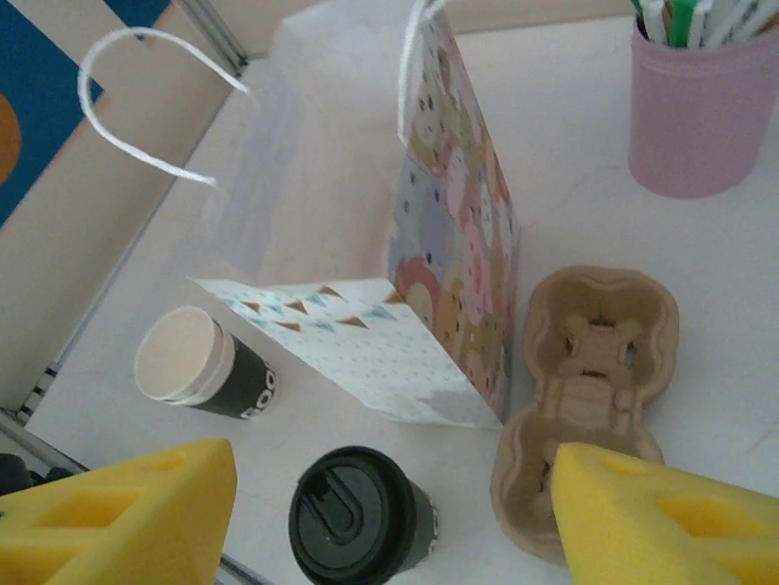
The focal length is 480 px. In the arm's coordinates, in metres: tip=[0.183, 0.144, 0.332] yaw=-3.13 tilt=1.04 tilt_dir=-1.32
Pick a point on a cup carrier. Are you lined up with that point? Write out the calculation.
Cup carrier: pixel (590, 390)
Spot straight below the gripper: (542, 536)
Gap right in the image ≈ 0.046 m
Gap up in the image ≈ 0.091 m
Image right, in the arm's axes = (cos(yaw), sin(yaw)) = (cos(-3.13), sin(-3.13)) = (-1.000, -0.012)
Image up, in the arm's axes = (-sin(yaw), cos(yaw)) = (0.012, -1.000)
Move = gap right × image right + gap up × image up = 0.046 × (-1.000, -0.012) + 0.091 × (0.012, -1.000) = (-0.045, -0.092) m
Goal = tip + move = (0.183, 0.144) + (-0.045, -0.092) = (0.138, 0.052) m
Length of the move = √((-0.045)² + (-0.092)²) = 0.102 m
Lined up (within 0.02 m)? 0.102 ≥ 0.02, so no
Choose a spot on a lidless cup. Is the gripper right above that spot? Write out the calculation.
Lidless cup: pixel (195, 360)
Spot straight below the gripper: (542, 536)
Gap right in the image ≈ -0.258 m
Gap up in the image ≈ 0.134 m
Image right, in the arm's axes = (cos(yaw), sin(yaw)) = (cos(-3.13), sin(-3.13)) = (-1.000, -0.012)
Image up, in the arm's axes = (-sin(yaw), cos(yaw)) = (0.012, -1.000)
Move = gap right × image right + gap up × image up = -0.258 × (-1.000, -0.012) + 0.134 × (0.012, -1.000) = (0.260, -0.131) m
Goal = tip + move = (0.183, 0.144) + (0.260, -0.131) = (0.443, 0.013) m
Length of the move = √(0.260² + (-0.131)²) = 0.291 m
Lined up (within 0.02 m)? 0.291 ≥ 0.02, so no
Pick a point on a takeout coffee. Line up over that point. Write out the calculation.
Takeout coffee: pixel (353, 514)
Spot straight below the gripper: (542, 536)
Gap right in the image ≈ -0.107 m
Gap up in the image ≈ 0.010 m
Image right, in the arm's axes = (cos(yaw), sin(yaw)) = (cos(-3.13), sin(-3.13)) = (-1.000, -0.012)
Image up, in the arm's axes = (-sin(yaw), cos(yaw)) = (0.012, -1.000)
Move = gap right × image right + gap up × image up = -0.107 × (-1.000, -0.012) + 0.010 × (0.012, -1.000) = (0.107, -0.009) m
Goal = tip + move = (0.183, 0.144) + (0.107, -0.009) = (0.290, 0.135) m
Length of the move = √(0.107² + (-0.009)²) = 0.107 m
Already lined up (within 0.02 m)? 0.107 ≥ 0.02, so no
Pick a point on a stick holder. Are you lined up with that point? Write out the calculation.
Stick holder: pixel (700, 116)
Spot straight below the gripper: (542, 536)
Gap right in the image ≈ 0.162 m
Gap up in the image ≈ 0.278 m
Image right, in the arm's axes = (cos(yaw), sin(yaw)) = (cos(-3.13), sin(-3.13)) = (-1.000, -0.012)
Image up, in the arm's axes = (-sin(yaw), cos(yaw)) = (0.012, -1.000)
Move = gap right × image right + gap up × image up = 0.162 × (-1.000, -0.012) + 0.278 × (0.012, -1.000) = (-0.159, -0.280) m
Goal = tip + move = (0.183, 0.144) + (-0.159, -0.280) = (0.024, -0.136) m
Length of the move = √((-0.159)² + (-0.280)²) = 0.322 m
Lined up (within 0.02 m)? 0.322 ≥ 0.02, so no
